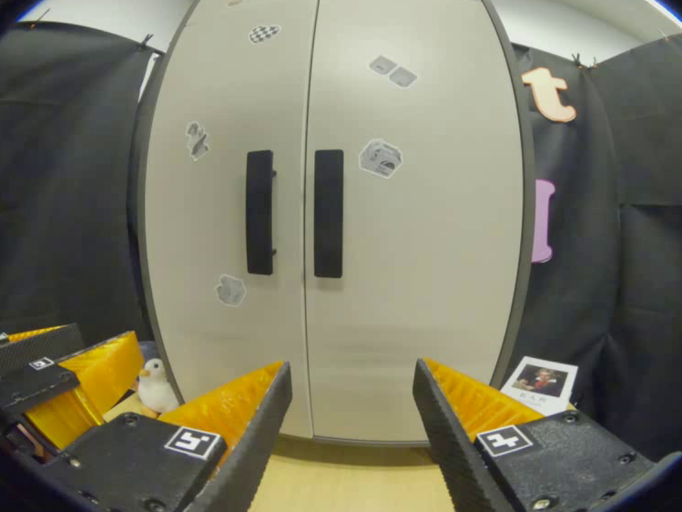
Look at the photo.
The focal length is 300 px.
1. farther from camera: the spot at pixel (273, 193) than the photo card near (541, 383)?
no
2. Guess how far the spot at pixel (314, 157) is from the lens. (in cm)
26.2 centimeters
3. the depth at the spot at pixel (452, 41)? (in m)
0.231 meters
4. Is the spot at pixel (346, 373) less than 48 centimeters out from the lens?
yes
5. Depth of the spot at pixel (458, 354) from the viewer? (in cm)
30.9 centimeters
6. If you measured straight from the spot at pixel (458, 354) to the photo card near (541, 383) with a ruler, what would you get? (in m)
0.413 meters
